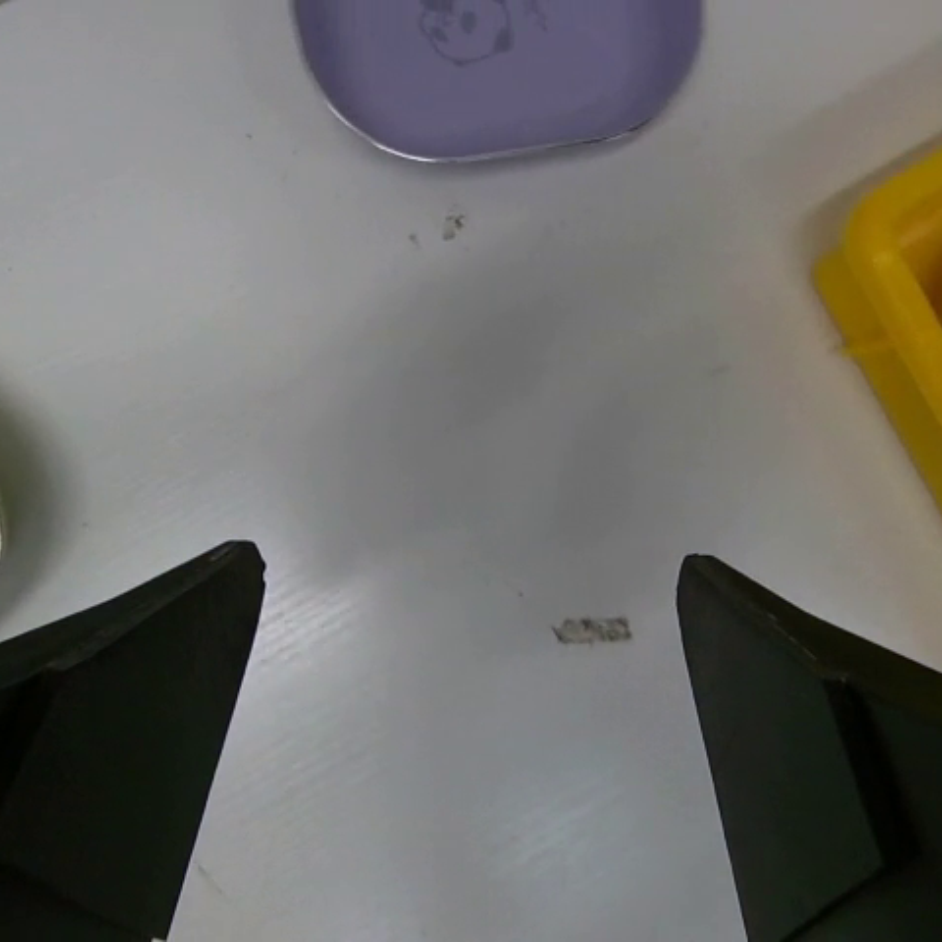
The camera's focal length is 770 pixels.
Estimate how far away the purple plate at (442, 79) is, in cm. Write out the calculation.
Actual span ≈ 14.0 cm
Edges: (318, 80), (683, 80)
Span in the image = 683 − 318 = 365 px
Distance = focal length × actual span / span in the image = 770 × 14.0 / 365 = 29.5 cm
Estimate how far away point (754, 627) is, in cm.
10.3
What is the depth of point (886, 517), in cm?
32.0
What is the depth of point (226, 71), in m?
0.282
